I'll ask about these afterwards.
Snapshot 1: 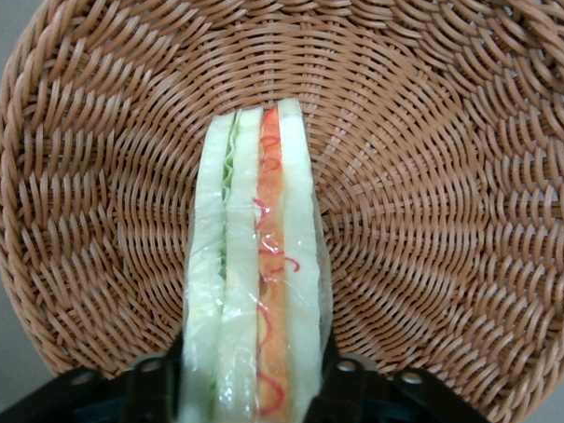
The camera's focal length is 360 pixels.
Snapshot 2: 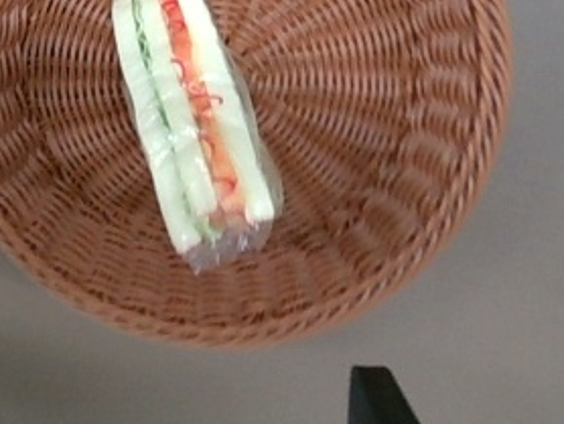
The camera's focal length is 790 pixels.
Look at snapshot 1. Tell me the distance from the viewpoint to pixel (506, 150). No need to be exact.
Somewhere near 0.18 metres.
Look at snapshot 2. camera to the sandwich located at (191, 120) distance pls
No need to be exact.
Looks like 0.36 metres.
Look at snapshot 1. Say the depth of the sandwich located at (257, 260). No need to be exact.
It's about 0.13 metres away.
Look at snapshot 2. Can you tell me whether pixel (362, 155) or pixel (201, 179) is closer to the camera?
Pixel (201, 179) is closer to the camera.
